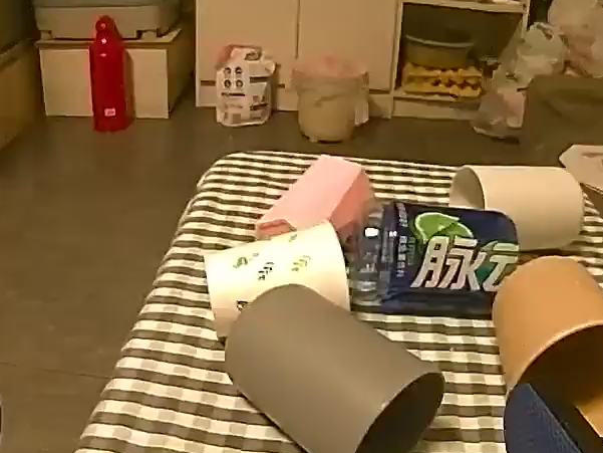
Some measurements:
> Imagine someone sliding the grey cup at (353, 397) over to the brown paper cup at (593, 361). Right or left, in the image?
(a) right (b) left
(a) right
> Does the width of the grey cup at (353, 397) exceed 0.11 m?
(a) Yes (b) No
(b) No
